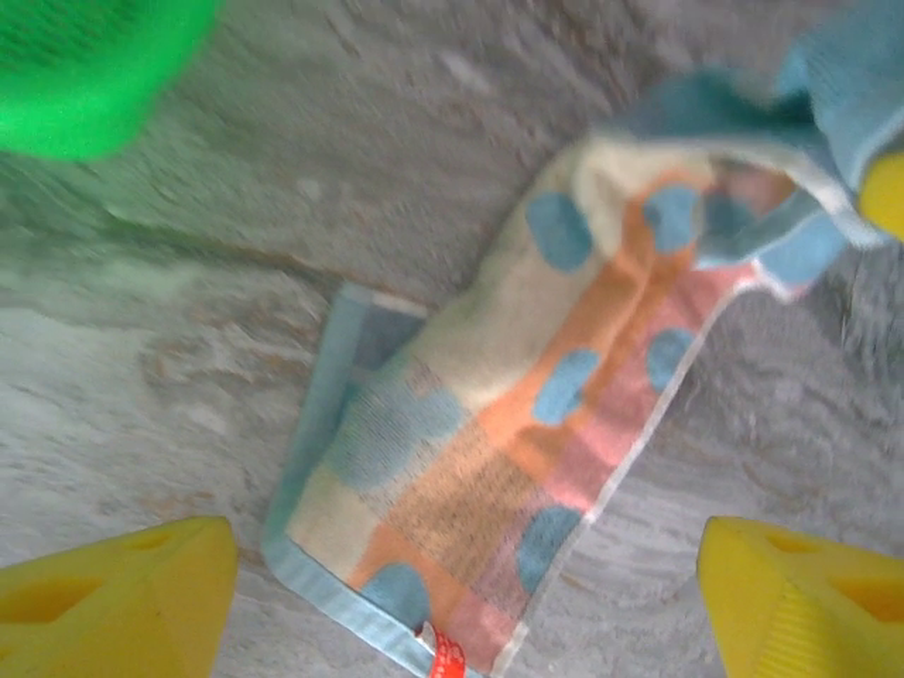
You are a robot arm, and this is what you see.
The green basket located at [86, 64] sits 151 mm from the camera.
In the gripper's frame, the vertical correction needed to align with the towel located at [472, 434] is 76 mm down.
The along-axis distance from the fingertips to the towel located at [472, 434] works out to 140 mm.
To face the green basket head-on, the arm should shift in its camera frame up.
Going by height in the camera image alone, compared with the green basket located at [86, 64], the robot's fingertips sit lower.
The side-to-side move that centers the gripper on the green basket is 105 mm left.
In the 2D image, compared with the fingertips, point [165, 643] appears lower.
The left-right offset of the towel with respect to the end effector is 3 mm right.
